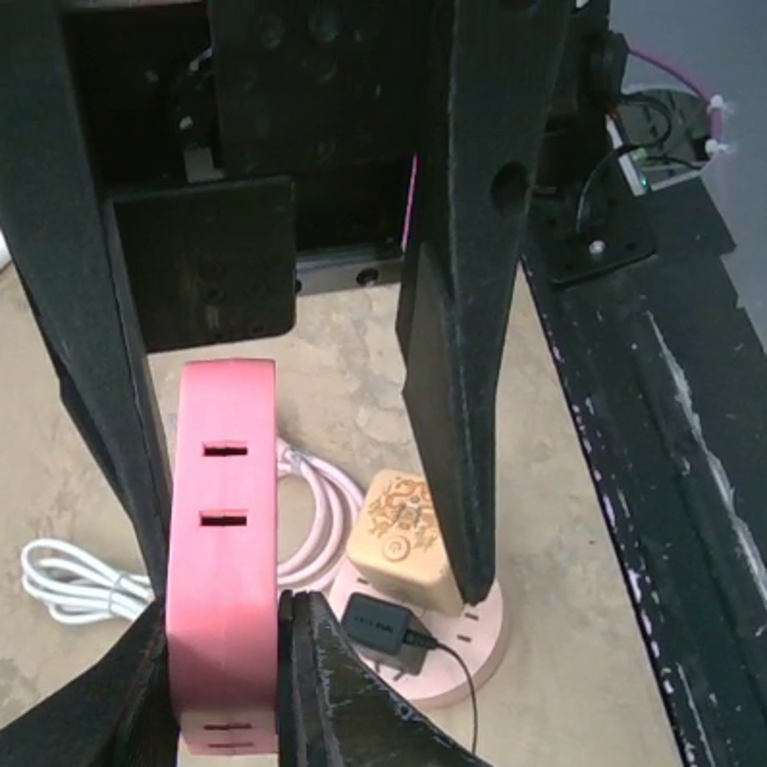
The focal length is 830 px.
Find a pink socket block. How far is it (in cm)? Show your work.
Location: (222, 544)
Edge pixels: (221, 361), (221, 754)
Size in the image = 754 - 361 = 393 px
True size ≈ 6.5 cm
Depth = focal length × true size / size in the image = 830 × 6.5 / 393 = 13.7 cm
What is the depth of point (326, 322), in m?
0.61
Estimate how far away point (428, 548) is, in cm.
41.7
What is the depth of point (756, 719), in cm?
40.7
